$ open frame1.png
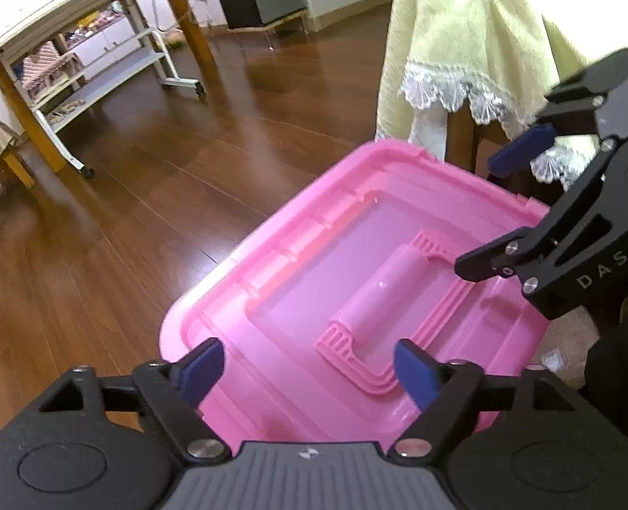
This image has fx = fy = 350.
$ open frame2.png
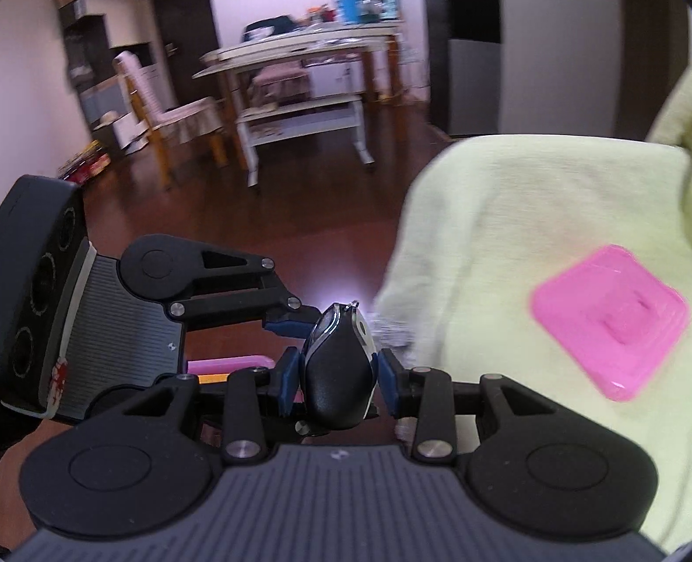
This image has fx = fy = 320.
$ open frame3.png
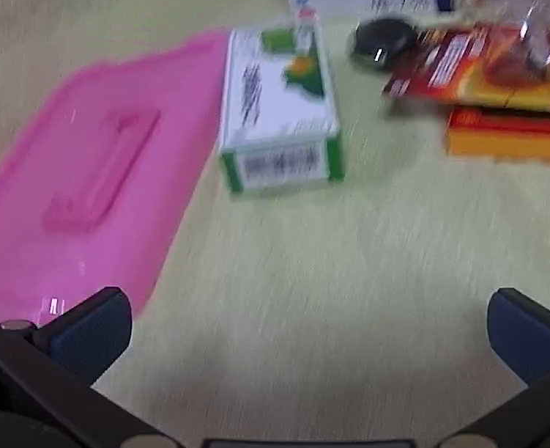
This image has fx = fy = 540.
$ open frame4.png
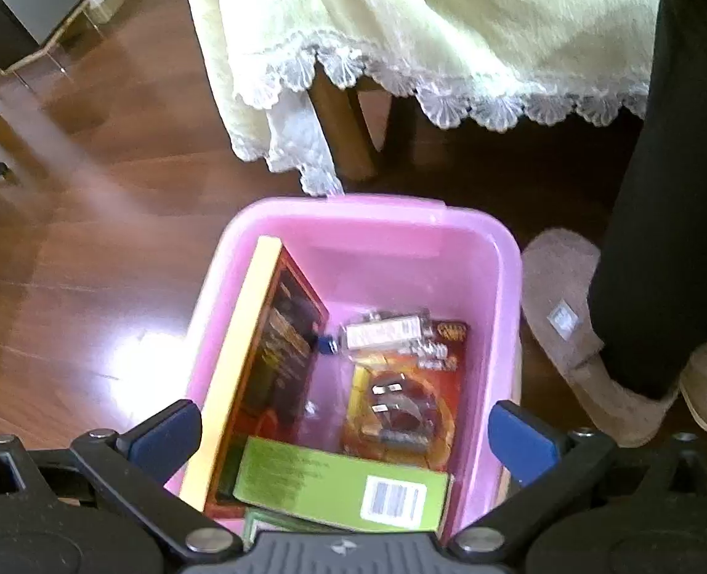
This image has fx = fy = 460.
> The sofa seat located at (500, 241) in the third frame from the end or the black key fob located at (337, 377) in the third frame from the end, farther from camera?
The sofa seat
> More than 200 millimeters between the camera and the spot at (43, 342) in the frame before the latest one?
No
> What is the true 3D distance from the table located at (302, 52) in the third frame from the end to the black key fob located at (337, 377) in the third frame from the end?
1446 millimeters
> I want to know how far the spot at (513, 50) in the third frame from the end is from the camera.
1138 millimeters
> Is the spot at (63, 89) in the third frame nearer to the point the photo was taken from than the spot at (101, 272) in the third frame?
No
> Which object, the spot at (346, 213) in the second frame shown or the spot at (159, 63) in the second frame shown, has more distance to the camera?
The spot at (159, 63) in the second frame shown
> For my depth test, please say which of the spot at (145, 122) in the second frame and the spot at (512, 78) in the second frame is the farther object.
The spot at (145, 122) in the second frame
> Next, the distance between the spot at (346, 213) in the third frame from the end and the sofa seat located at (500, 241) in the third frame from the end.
983 millimeters
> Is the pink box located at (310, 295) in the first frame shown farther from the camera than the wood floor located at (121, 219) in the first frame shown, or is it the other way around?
The wood floor
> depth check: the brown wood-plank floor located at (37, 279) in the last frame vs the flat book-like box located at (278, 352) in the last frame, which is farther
The brown wood-plank floor
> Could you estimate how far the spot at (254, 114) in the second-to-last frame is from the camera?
261 millimeters
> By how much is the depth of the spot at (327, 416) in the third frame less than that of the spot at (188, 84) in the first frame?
1093 millimeters
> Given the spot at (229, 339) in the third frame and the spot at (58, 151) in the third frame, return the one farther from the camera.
The spot at (58, 151) in the third frame
